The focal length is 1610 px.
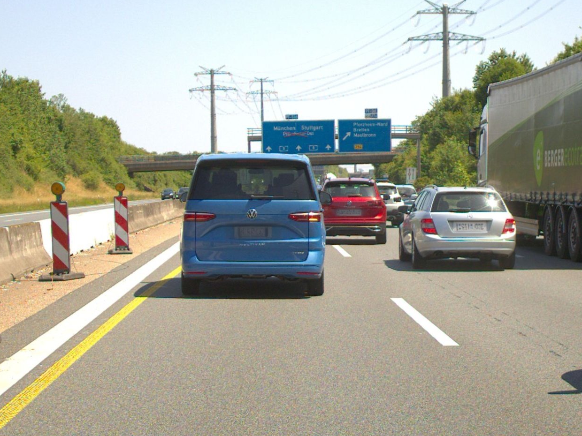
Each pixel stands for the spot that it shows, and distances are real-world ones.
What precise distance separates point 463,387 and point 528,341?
3.49m

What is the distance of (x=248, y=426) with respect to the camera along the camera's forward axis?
996 centimetres

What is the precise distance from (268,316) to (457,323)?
2.18m

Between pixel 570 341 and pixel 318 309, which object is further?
pixel 318 309

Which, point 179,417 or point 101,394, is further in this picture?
point 101,394

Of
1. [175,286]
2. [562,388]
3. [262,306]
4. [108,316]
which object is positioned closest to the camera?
[562,388]

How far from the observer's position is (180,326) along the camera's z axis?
16.6 meters

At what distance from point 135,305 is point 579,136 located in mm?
14419

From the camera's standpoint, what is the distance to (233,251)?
20.4 meters

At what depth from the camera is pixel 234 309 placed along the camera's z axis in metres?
18.6

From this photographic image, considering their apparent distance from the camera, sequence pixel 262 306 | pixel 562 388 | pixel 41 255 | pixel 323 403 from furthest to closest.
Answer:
pixel 41 255 > pixel 262 306 > pixel 562 388 > pixel 323 403

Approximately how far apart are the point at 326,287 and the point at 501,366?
809cm

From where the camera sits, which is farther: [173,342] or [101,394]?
[173,342]

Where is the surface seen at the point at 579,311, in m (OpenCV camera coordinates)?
(3.37, 1.08, 18.71)

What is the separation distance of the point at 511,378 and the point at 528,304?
23.9 feet

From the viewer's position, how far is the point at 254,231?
20378 mm

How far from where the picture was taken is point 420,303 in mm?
19781

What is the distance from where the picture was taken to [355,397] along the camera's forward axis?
1120 centimetres

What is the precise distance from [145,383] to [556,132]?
892 inches

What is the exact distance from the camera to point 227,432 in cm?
965

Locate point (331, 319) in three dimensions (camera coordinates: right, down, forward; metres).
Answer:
(0.44, 1.09, 17.42)

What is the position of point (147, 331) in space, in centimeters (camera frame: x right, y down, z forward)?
(-142, 112, 1599)

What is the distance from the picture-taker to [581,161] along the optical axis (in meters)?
31.0
